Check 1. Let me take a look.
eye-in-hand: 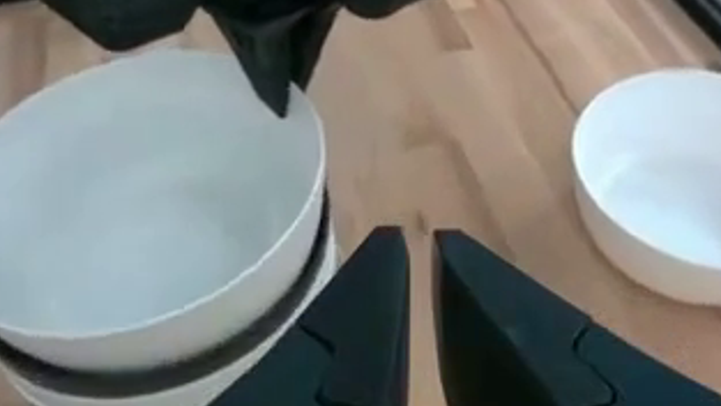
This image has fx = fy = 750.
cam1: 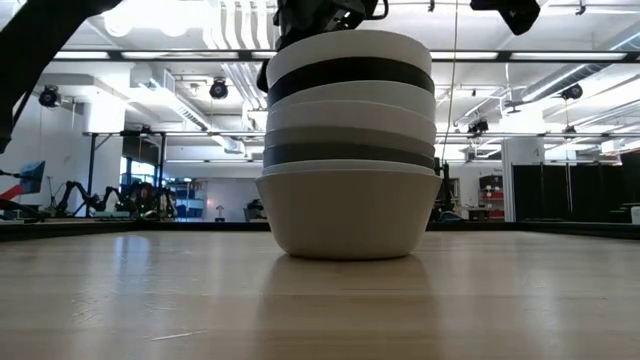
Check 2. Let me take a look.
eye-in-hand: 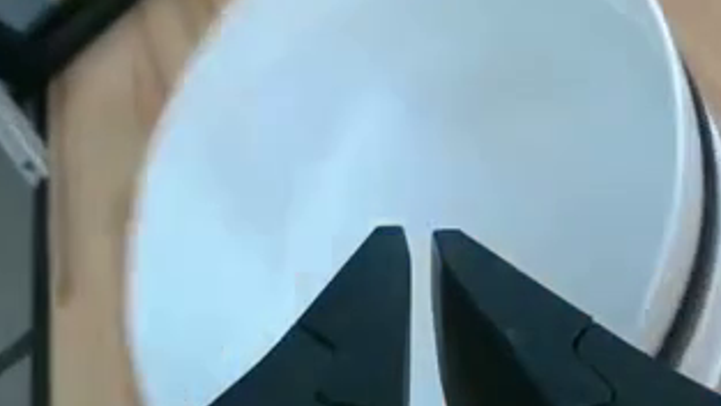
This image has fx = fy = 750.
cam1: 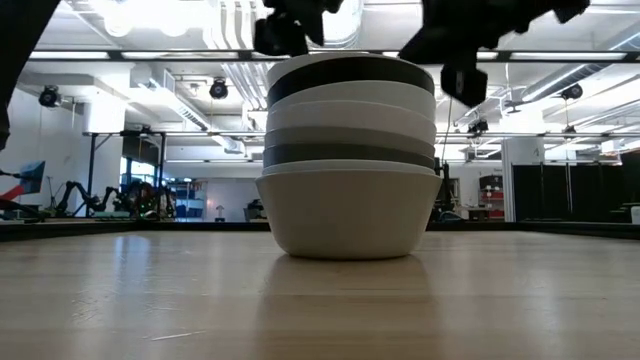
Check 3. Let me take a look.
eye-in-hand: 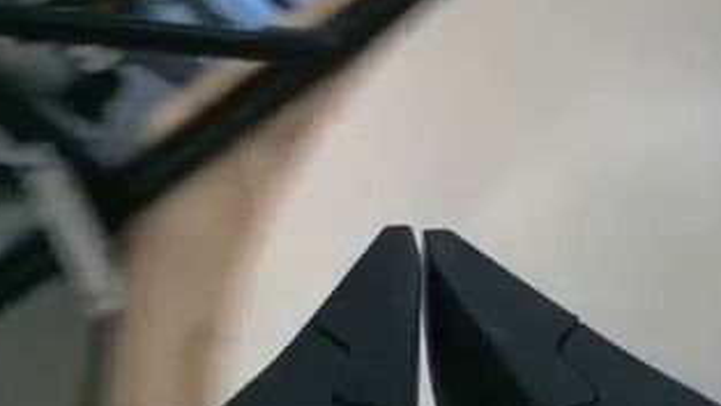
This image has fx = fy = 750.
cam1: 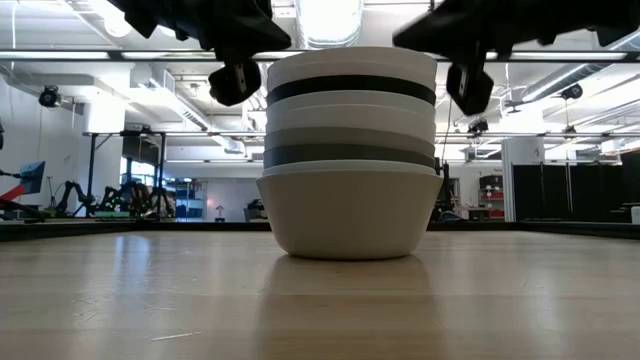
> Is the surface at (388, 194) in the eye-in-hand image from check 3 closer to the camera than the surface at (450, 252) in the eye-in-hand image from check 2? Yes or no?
no
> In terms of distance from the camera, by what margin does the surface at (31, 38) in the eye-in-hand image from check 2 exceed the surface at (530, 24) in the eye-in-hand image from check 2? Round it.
about 44 centimeters
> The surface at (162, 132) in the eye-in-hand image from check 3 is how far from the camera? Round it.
about 70 centimeters
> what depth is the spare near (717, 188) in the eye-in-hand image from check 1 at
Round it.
about 50 centimeters
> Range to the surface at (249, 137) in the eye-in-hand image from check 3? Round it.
about 64 centimeters
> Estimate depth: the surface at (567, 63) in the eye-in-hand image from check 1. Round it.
about 59 centimeters
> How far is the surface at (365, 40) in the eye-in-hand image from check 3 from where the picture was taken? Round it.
about 61 centimeters
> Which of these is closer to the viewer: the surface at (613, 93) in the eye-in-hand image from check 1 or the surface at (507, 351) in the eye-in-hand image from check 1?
the surface at (507, 351) in the eye-in-hand image from check 1
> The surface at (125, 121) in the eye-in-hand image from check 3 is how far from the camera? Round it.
about 70 centimeters
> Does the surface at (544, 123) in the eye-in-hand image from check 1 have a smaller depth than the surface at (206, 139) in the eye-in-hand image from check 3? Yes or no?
yes
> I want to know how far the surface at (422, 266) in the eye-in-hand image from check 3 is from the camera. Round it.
about 10 centimeters
